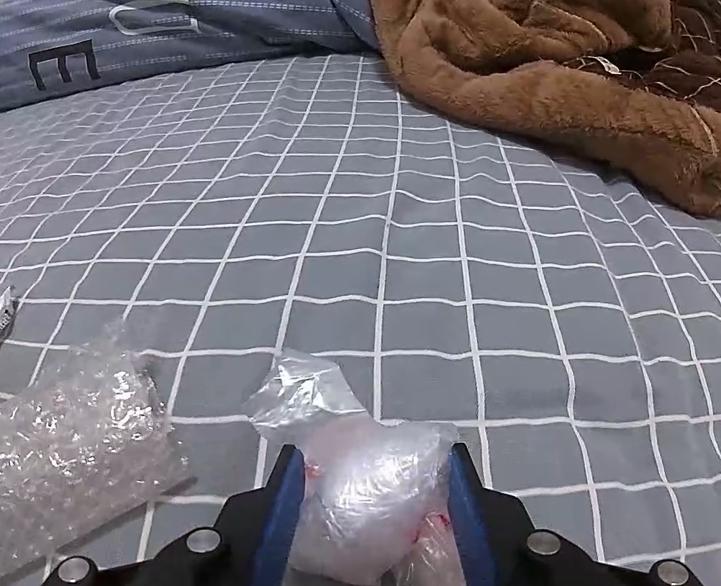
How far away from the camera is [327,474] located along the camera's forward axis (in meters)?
0.115

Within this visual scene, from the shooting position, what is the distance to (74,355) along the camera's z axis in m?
0.213

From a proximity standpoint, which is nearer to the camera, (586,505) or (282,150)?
(586,505)

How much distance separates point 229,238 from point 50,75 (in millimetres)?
664

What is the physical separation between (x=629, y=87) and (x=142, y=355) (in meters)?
0.441

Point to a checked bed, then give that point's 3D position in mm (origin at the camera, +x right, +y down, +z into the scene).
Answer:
(511,284), at (90, -6, 254)

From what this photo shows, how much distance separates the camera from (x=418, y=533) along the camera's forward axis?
0.108m

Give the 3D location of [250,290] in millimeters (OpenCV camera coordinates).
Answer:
(-63, -2, 247)

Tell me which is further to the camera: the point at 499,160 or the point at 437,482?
the point at 499,160

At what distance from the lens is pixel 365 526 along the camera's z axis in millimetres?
105

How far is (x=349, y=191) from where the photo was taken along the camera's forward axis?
32.8cm

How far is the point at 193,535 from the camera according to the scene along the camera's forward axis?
2.74 inches

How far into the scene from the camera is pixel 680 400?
0.193 meters

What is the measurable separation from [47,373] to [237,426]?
12.6cm

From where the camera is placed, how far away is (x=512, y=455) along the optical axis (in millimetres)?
179

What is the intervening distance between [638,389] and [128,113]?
62.7cm

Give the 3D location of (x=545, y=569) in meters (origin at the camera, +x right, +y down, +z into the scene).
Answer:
(0.031, 0.046, 0.060)

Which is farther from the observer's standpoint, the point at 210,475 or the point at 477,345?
the point at 477,345
